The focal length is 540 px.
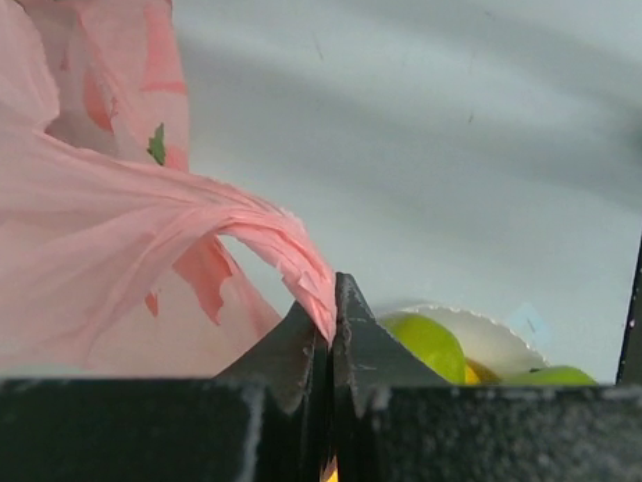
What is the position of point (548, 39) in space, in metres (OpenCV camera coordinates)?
(0.201, -0.179, 0.467)

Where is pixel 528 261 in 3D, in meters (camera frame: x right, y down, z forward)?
(0.165, 0.016, 0.425)

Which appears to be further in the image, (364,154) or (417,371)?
(364,154)

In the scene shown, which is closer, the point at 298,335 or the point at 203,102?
the point at 298,335

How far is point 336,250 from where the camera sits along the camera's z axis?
1.375 feet

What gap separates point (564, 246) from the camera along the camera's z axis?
1.411 feet

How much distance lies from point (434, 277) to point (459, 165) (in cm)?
9.5

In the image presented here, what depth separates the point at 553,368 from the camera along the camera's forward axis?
0.34m

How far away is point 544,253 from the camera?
0.43m

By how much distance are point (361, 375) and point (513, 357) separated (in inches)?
12.84

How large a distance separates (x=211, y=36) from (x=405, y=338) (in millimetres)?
300

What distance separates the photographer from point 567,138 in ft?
1.47

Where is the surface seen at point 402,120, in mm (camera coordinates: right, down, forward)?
(67, -100, 443)

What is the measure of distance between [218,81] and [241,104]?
2.7 centimetres

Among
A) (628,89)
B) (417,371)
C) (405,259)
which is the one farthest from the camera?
(628,89)

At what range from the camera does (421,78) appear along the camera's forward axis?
1.482ft

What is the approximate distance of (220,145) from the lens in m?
0.43

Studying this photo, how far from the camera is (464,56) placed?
1.504 feet

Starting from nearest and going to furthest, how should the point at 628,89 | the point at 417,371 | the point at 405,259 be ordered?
1. the point at 417,371
2. the point at 405,259
3. the point at 628,89

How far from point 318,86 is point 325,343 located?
37.6 centimetres

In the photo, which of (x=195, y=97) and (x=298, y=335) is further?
(x=195, y=97)

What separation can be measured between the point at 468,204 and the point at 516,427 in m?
0.41

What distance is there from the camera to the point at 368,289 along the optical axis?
41.4 centimetres
